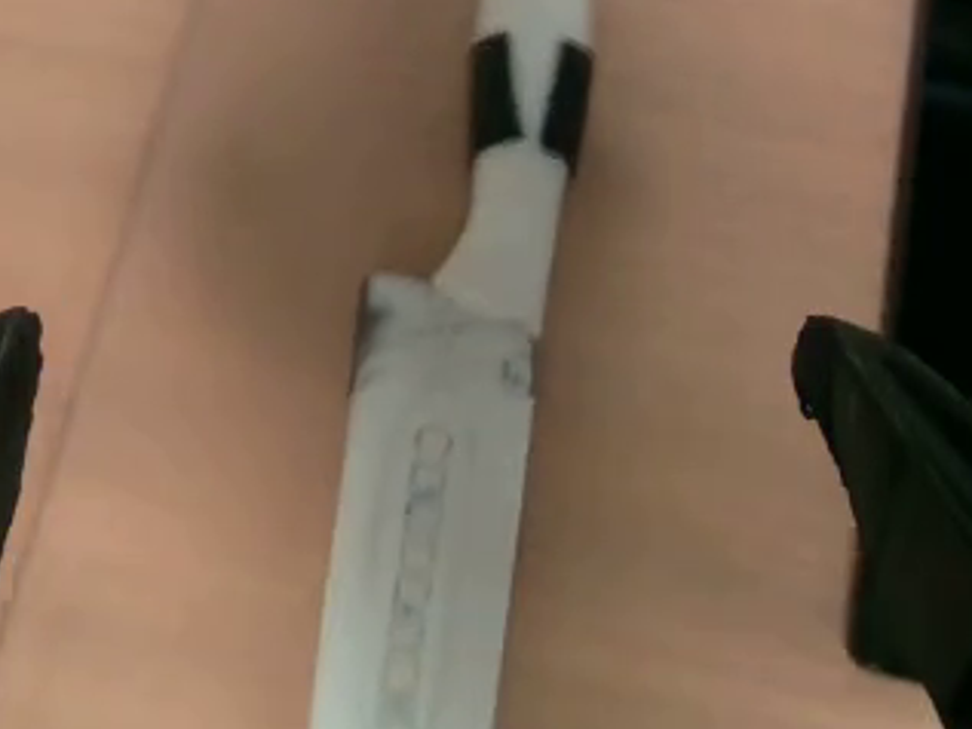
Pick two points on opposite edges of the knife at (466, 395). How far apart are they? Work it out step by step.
True size ~ 4.6 cm
Endpoints: (355, 380), (531, 405)
Apparent size = sqrt((531 - 355)**2 + (405 - 380)**2) = 178 px
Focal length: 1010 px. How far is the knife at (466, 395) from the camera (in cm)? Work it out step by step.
Depth = focal length * true size / apparent size = 1010 * 4.6 / 178 = 26.1 cm
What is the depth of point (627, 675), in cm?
25.4
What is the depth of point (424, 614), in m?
0.247
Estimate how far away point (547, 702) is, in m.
0.252
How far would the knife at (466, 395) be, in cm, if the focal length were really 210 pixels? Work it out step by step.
Depth = focal length * true size / apparent size = 210 * 4.6 / 178 = 5.4 cm
